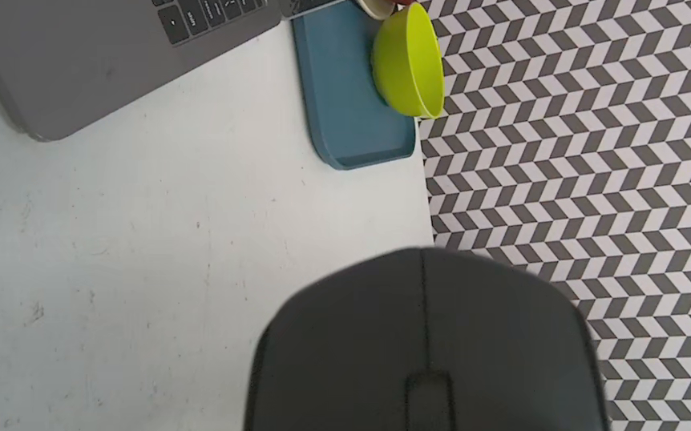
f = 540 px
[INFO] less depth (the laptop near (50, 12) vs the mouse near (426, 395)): mouse
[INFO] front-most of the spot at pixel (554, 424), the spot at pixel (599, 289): spot at pixel (554, 424)
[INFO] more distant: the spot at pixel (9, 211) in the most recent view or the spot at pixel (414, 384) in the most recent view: spot at pixel (9, 211) in the most recent view
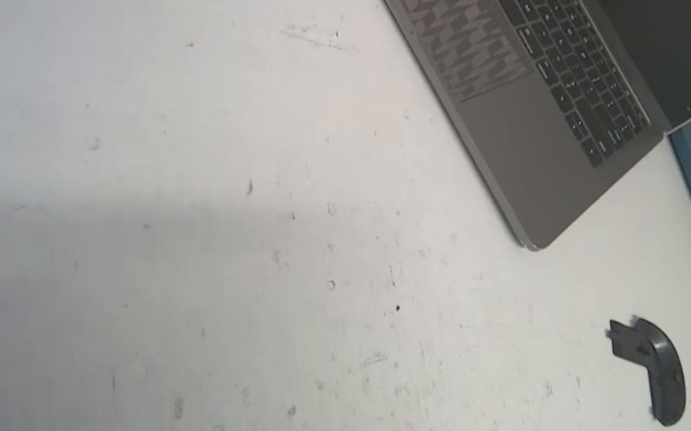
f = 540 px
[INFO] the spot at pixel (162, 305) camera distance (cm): 18.2
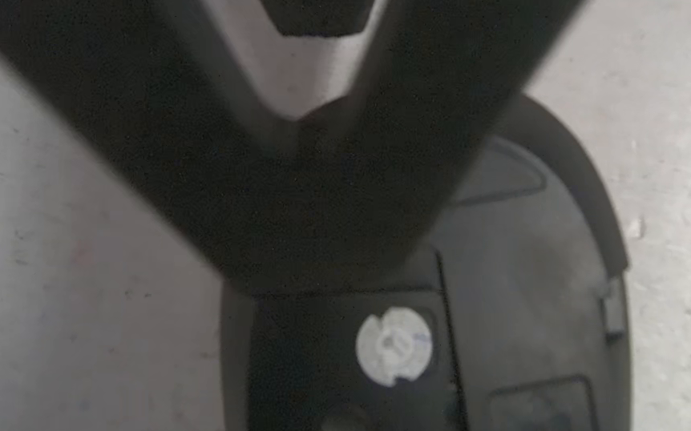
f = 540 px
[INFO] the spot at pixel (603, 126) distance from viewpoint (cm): 9.6
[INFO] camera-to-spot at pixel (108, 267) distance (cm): 11.4
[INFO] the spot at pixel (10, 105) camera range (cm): 11.4
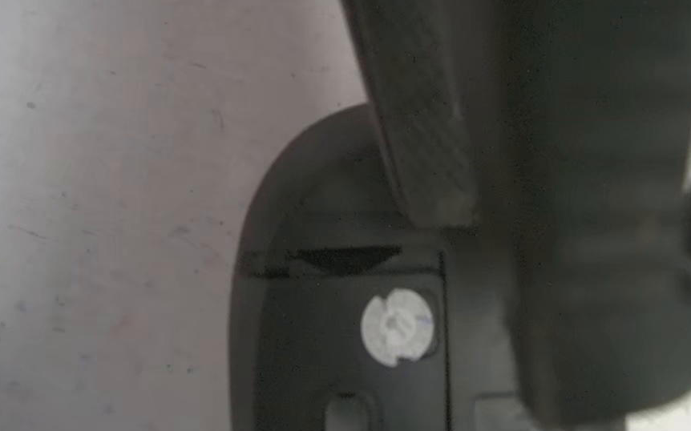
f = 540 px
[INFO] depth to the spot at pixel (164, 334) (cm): 11.3
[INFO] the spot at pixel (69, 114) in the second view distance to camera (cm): 18.1
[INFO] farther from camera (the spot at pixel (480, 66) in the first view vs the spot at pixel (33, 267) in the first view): spot at pixel (480, 66) in the first view
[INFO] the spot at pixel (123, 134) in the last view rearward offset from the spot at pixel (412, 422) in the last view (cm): 2.6
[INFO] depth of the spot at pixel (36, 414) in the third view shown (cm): 11.9
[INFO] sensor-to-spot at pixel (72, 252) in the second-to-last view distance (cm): 11.5
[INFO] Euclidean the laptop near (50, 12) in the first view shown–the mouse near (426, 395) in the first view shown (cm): 23.1
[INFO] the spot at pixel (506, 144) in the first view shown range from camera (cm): 72.7
